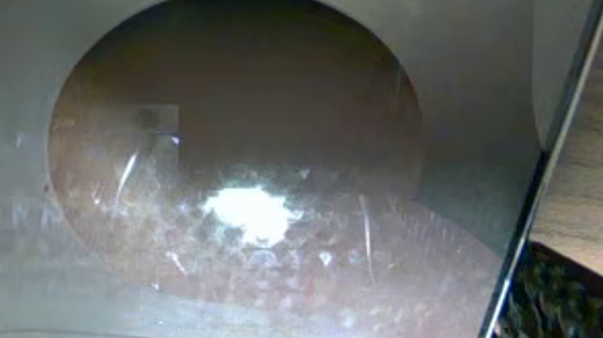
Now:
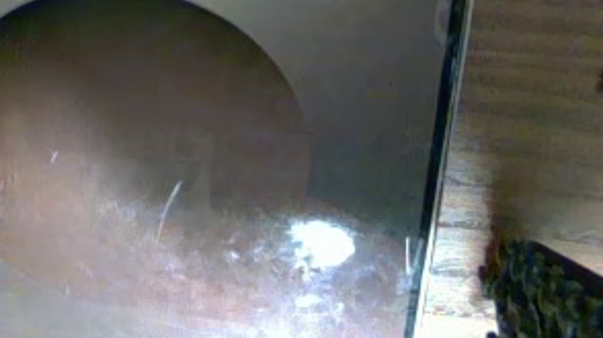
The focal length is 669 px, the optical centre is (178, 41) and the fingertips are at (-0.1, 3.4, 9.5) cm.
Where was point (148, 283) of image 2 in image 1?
[239, 280]
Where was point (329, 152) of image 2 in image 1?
[441, 161]
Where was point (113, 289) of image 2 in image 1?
[203, 285]
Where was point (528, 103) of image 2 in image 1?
out of view
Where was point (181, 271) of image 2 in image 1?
[275, 269]
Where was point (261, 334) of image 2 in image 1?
[342, 332]
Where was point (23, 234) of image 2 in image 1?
[120, 227]
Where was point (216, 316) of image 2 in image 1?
[301, 314]
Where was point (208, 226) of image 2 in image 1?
[310, 227]
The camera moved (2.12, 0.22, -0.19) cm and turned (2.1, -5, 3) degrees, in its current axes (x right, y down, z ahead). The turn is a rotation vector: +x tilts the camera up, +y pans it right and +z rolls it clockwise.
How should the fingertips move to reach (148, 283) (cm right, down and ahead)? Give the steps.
Match in image 1: (239, 280)
Lens distortion: small
With the camera's turn undone = (239, 280) rotated by (-2.1, 5, -3) degrees = (313, 306)
Shift in x = 313 − 148 = 165 px
Pixels from centre = 313 − 178 = 135 px
Depth = (focal length × move right − pixels from centre × move ahead) ÷ shift = (669 × 2.12 − 135 × (-0.19)) ÷ 165 = (1418.28 − (-25.65)) ÷ 165 = 1443.93 ÷ 165 = 8.8 cm
Right of the camera = (x − centre x) × depth ÷ focal length = (148 − 178) × 8.8 ÷ 669 = -0.4 cm
Down from the camera = (y − centre y) × depth ÷ focal length = (283 − 41) × 8.8 ÷ 669 = 3.2 cm
Offset = (right, down, depth) − fingertips = (-0.4, 3.2, 8.8) − (-0.1, 3.4, 9.5) = (-0.3, -0.2, -0.7) cm
Between the fingers? yes
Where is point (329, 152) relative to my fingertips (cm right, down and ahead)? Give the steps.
Match in image 1: (441, 161)
Lens distortion: small
With the camera's turn undone = (441, 161) rotated by (-2.1, 5, -3) degrees = (520, 176)
Shift in x = 520 − 329 = 191 px
Pixels from centre = 520 − 178 = 342 px
Depth = (focal length × move right − pixels from centre × move ahead) ÷ shift = (669 × 2.12 − 342 × (-0.19)) ÷ 191 = (1418.28 − (-64.98)) ÷ 191 = 1483.26 ÷ 191 = 7.8 cm
Right of the camera = (x − centre x) × depth ÷ focal length = (329 − 178) × 7.8 ÷ 669 = 1.8 cm
Down from the camera = (y − centre y) × depth ÷ focal length = (152 − 41) × 7.8 ÷ 669 = 1.3 cm
Offset = (right, down, depth) − fingertips = (1.8, 1.3, 7.8) − (-0.1, 3.4, 9.5) = (1.9, -2.1, -1.7) cm
Between the fingers? no
